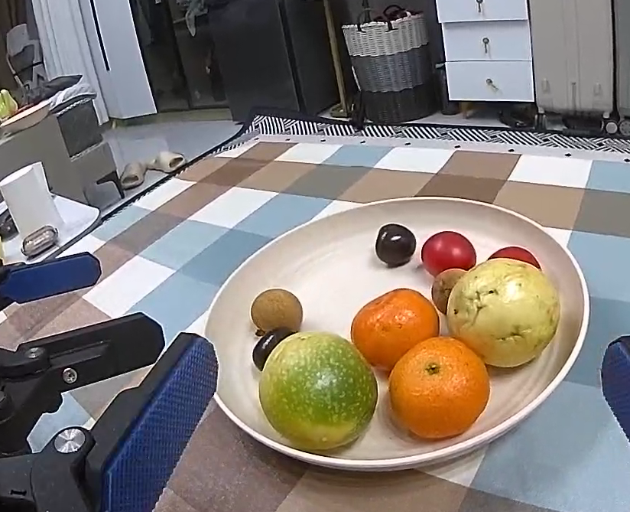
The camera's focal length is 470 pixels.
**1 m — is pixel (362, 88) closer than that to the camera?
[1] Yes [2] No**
[2] No

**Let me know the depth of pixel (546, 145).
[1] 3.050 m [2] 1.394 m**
[2] 1.394 m

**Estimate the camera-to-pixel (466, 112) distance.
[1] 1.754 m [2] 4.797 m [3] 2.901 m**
[1] 1.754 m

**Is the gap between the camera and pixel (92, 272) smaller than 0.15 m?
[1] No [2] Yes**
[1] No

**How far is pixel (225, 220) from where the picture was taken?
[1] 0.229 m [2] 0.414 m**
[2] 0.414 m

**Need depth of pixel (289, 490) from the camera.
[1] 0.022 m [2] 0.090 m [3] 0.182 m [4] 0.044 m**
[3] 0.182 m

